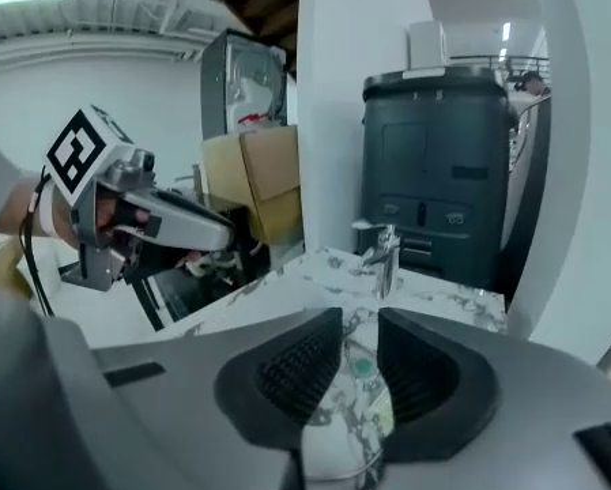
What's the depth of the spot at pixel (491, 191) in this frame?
46.5 centimeters
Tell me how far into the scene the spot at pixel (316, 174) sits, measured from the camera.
82.8 centimeters
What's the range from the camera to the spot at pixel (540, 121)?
38.4 centimeters
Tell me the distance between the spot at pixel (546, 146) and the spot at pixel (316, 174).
97.9 centimeters
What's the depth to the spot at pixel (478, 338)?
5.8 centimeters
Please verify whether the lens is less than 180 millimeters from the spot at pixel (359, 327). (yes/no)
no
